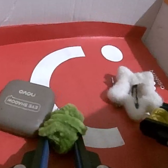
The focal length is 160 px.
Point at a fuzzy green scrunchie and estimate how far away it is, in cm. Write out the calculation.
Pixel: (62, 126)
Opposite edges: (50, 114), (77, 139)
Size in pixels = √((77 − 50)² + (139 − 114)²) = 37 px
Physical size ≈ 2.8 cm
Depth = focal length × physical size / size in pixels = 160 × 2.8 / 37 = 12.1 cm
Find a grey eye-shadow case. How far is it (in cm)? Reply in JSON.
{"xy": [21, 111], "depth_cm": 12.4}
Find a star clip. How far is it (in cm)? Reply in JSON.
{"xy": [134, 93], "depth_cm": 16.1}
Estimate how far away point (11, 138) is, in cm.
12.9
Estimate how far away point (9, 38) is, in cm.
18.5
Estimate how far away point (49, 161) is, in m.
0.12
